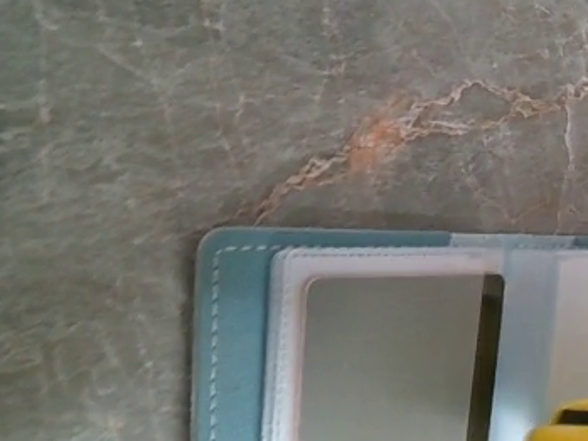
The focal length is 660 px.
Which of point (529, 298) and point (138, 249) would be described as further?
point (529, 298)

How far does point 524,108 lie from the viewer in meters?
0.160

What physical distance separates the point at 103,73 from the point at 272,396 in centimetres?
6.3

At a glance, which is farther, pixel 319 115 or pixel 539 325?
pixel 539 325

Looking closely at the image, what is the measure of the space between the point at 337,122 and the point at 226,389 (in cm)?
5.7

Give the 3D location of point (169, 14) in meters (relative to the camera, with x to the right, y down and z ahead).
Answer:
(-0.021, -0.034, 0.119)

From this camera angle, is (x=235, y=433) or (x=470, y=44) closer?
(x=235, y=433)

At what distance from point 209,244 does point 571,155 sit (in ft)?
0.336

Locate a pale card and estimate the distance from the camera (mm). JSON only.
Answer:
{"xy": [379, 435], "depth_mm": 135}

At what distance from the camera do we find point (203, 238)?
124mm

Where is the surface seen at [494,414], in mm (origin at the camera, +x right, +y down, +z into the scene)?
(48, 47, 152)

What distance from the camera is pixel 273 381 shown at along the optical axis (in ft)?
0.407

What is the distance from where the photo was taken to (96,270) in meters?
0.116

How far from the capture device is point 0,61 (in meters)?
0.108

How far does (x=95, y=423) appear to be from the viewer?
0.117m

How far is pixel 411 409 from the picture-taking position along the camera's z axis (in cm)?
13.9

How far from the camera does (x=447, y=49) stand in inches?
5.80

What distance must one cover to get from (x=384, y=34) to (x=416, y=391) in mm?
76
